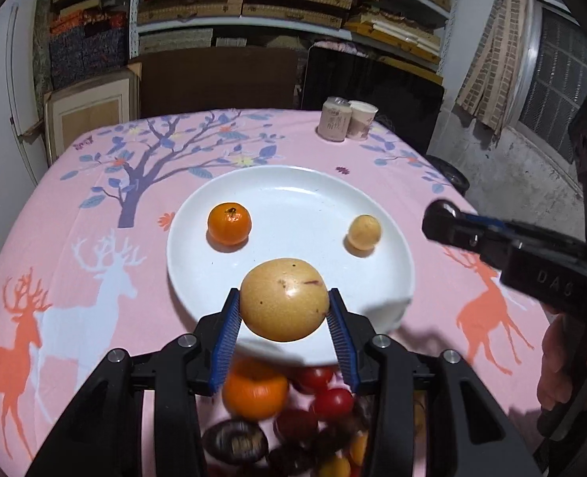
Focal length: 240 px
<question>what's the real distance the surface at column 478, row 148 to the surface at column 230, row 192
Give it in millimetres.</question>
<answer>approximately 1638 mm</answer>
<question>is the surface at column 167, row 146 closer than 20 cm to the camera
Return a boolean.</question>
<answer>false</answer>
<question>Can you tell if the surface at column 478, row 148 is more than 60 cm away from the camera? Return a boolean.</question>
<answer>true</answer>
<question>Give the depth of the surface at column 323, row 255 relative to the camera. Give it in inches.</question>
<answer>approximately 10.6 in</answer>
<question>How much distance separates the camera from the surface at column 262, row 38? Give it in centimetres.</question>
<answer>approximately 97.3 cm</answer>
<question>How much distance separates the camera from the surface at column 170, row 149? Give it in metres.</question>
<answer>approximately 0.391 m</answer>
